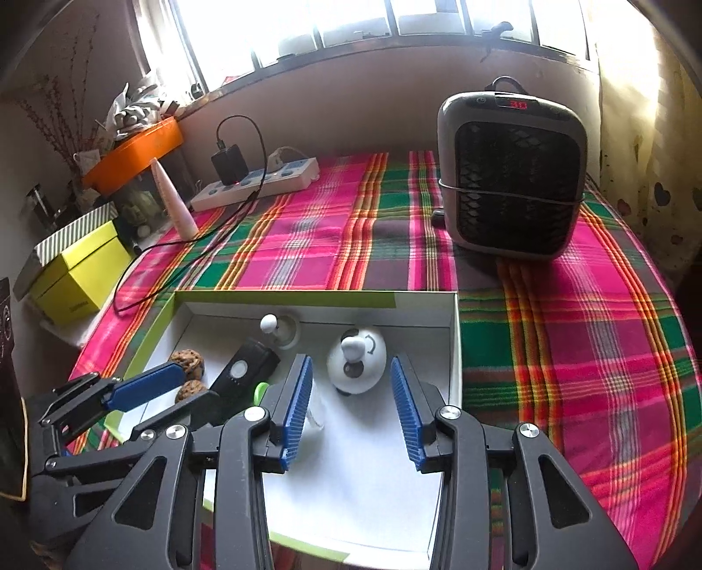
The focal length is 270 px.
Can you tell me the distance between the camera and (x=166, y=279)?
12.11 inches

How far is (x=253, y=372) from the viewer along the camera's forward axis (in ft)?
0.515

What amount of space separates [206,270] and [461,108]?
303 mm

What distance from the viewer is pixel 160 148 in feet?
1.318

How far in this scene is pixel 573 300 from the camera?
159mm

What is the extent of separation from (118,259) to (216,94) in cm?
40.3

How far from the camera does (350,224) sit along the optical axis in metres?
0.279

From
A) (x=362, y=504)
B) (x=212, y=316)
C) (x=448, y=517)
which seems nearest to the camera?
(x=448, y=517)

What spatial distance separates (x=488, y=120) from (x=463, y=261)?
4.60 inches

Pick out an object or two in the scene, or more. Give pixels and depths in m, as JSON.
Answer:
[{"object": "black flashlight", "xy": [244, 373], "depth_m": 0.156}, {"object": "grey fan heater", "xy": [511, 176], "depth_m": 0.148}, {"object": "white tube", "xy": [173, 202], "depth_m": 0.326}, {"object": "white round panda-like toy", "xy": [356, 364], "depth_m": 0.148}]

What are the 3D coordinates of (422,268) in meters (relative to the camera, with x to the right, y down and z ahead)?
(0.060, -0.021, 0.217)

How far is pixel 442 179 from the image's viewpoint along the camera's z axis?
0.187m

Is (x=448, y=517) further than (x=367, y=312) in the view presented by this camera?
No

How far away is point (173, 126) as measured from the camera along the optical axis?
1.376 feet

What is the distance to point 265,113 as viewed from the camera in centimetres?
43.9

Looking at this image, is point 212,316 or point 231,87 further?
point 231,87

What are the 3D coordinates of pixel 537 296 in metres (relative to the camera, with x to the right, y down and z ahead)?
(0.144, 0.002, 0.170)

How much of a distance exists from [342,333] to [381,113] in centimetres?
42.4
